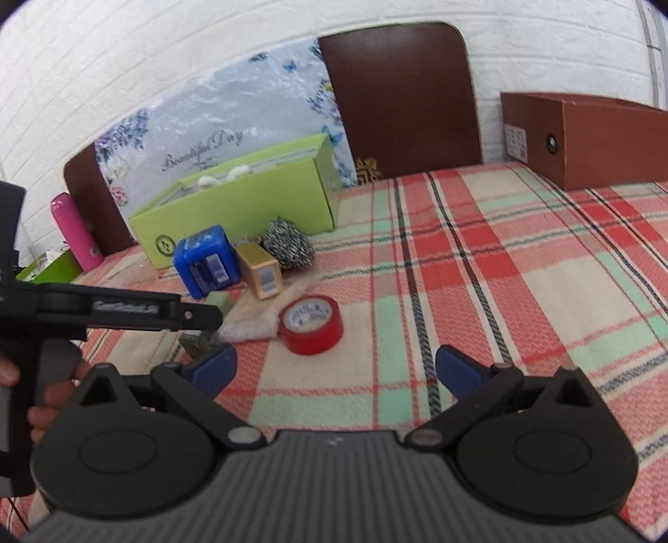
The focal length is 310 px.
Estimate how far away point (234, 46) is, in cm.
39.2
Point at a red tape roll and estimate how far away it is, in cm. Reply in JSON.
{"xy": [312, 323], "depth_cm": 21.9}
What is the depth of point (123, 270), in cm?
46.2
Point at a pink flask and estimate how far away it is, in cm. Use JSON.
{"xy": [70, 223], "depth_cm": 50.5}
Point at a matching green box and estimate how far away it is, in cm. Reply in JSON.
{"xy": [293, 181], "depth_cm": 32.6}
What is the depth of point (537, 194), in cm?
30.6
